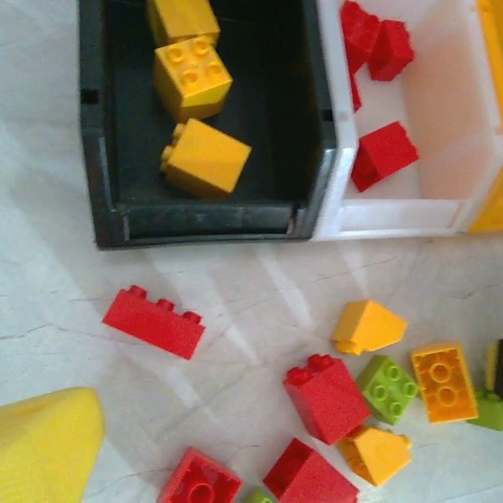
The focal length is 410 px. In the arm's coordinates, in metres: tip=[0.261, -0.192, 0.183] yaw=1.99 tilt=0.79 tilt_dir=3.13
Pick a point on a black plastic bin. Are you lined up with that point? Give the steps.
Black plastic bin: at (279, 112)
Where the gripper would land if lowered vertically: (194, 376)
Offset right in the picture ≈ 0.038 m
Offset up in the picture ≈ 0.164 m
Picture right, in the arm's axes = (cos(yaw), sin(yaw)) = (cos(1.99), sin(1.99)) = (-0.407, 0.913)
Picture up, in the arm's axes = (-sin(yaw), cos(yaw)) = (-0.913, -0.407)
Move = offset right × picture right + offset up × picture up = 0.038 × (-0.407, 0.913) + 0.164 × (-0.913, -0.407) = (-0.165, -0.032) m
New position = tip + move = (0.261, -0.192) + (-0.165, -0.032) = (0.096, -0.224) m
Length of the move = √((-0.165)² + (-0.032)²) = 0.168 m
Lined up (within 0.02 m)? 0.168 ≥ 0.02, so no
